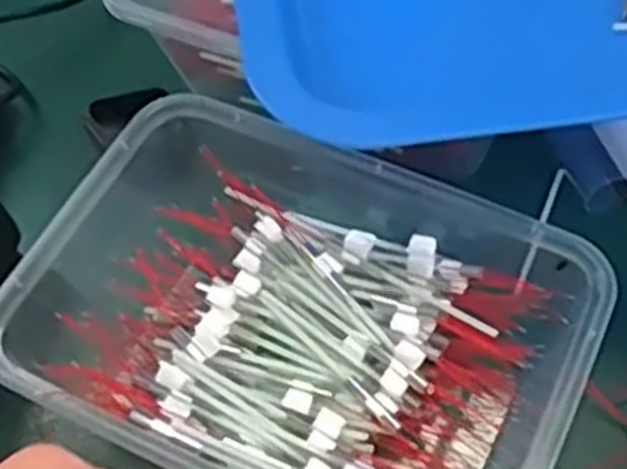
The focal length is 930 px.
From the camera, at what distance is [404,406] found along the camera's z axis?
0.302 m

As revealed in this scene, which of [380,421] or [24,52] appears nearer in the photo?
[380,421]

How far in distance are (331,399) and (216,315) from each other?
0.048 m

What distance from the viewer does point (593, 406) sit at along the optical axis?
32.0 centimetres

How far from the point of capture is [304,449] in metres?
0.291

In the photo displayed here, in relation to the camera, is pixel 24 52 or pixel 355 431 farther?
pixel 24 52

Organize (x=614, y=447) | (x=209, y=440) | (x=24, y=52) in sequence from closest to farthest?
(x=209, y=440), (x=614, y=447), (x=24, y=52)

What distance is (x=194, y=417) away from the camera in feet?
0.950

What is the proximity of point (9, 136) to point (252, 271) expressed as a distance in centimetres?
14.1

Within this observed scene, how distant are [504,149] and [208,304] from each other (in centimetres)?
14.3

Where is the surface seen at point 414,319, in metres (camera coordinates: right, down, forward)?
(0.033, 0.028, 0.304)

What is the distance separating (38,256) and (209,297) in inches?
2.20

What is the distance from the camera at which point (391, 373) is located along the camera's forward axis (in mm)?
298

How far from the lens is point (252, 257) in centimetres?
32.4

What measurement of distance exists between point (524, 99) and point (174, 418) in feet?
0.495

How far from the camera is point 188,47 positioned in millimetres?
371

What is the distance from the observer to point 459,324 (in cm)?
30.1

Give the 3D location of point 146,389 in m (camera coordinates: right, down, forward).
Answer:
(-0.051, 0.048, 0.290)

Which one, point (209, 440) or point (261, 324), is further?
point (261, 324)

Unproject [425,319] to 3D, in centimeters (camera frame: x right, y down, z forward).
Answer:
(3.7, 2.8, 30.7)

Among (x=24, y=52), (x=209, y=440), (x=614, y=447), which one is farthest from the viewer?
(x=24, y=52)

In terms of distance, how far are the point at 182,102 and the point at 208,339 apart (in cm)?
8.3

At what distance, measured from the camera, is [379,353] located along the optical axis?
30.6 cm
